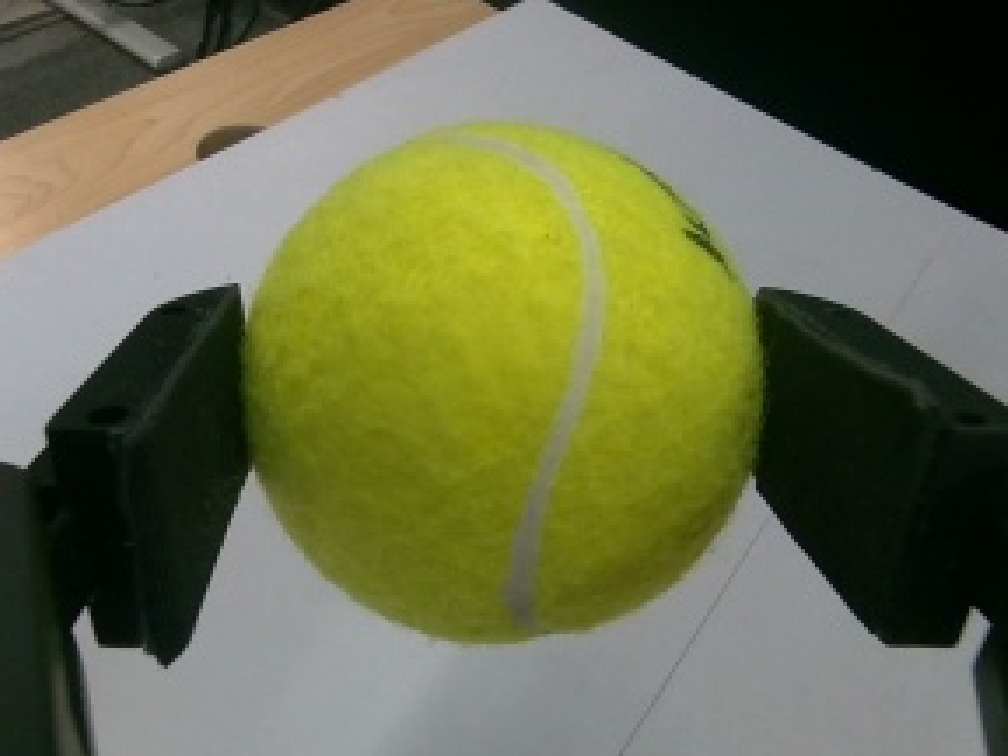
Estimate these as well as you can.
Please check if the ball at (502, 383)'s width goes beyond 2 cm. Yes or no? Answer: Yes.
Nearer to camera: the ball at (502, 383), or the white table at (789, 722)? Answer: The ball.
